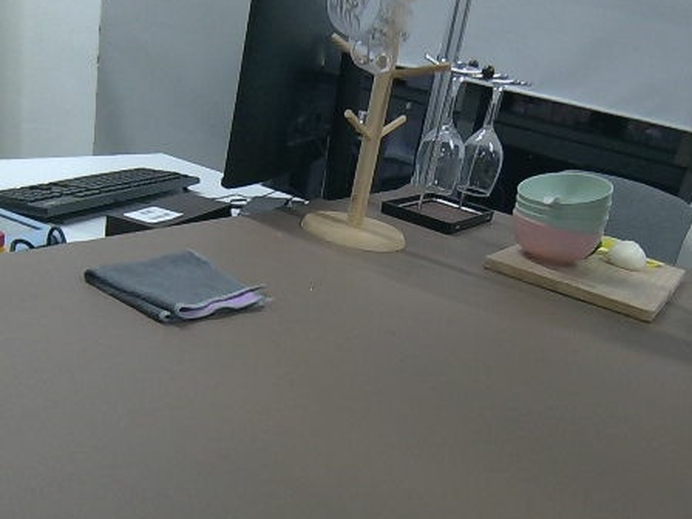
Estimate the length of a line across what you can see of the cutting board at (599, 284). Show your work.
Real size ≈ 26.2 cm
Opposite edges: (487, 268), (670, 295)
Size in pixels = √((670 − 487)² + (295 − 268)²) = 185 px
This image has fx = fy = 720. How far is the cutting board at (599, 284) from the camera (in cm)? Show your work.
Depth = focal length × real size ÷ size in pixels = 720 × 26.2 ÷ 185 = 102.0 cm
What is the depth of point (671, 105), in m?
2.284
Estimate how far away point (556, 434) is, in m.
0.574
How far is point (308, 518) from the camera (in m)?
0.412
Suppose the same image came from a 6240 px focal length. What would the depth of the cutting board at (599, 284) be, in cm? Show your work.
Depth = focal length × real size ÷ size in pixels = 6240 × 26.2 ÷ 185 = 883.7 cm
